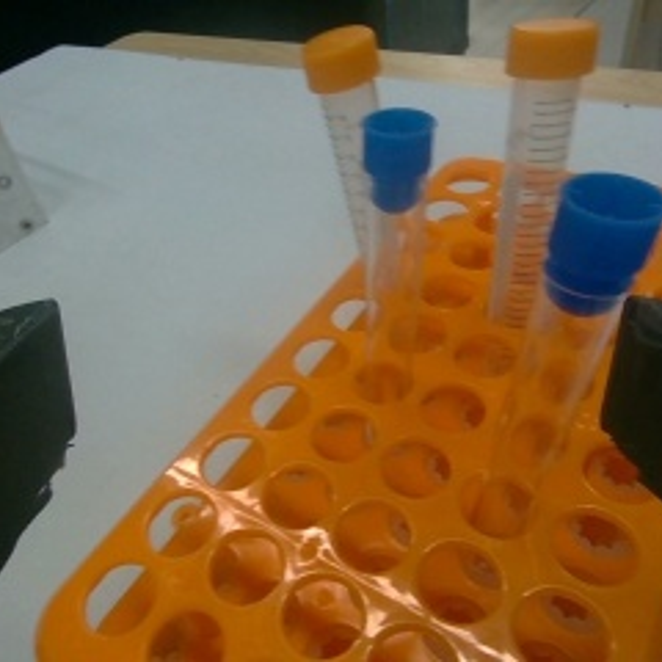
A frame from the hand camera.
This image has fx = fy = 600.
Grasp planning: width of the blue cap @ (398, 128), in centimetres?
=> 1.4
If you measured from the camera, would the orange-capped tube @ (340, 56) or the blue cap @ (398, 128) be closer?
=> blue cap
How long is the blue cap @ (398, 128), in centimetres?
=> 2.3
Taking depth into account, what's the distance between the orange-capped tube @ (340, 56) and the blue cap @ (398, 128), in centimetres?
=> 3.9
